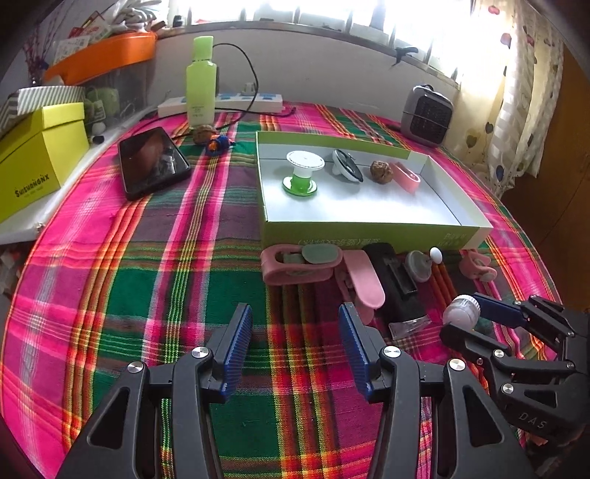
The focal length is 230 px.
What is the depth value of the tall lime-green plastic bottle at (x=201, y=83)? I need it in inches.
9.5 in

Which is closest to the camera between the plain pink flat clip at (x=363, y=282) and the white power strip at (x=268, y=105)?
The plain pink flat clip

Do you think the black smartphone at (x=153, y=162) or the spot at pixel (x=240, y=72) is closer to the camera?
The black smartphone at (x=153, y=162)

Say the depth of the spot at pixel (x=450, y=240). I need it in inches.
6.8 in

Which one is more distant from the lens: the spot at pixel (x=443, y=156) or the spot at pixel (x=464, y=337)?
The spot at pixel (x=443, y=156)

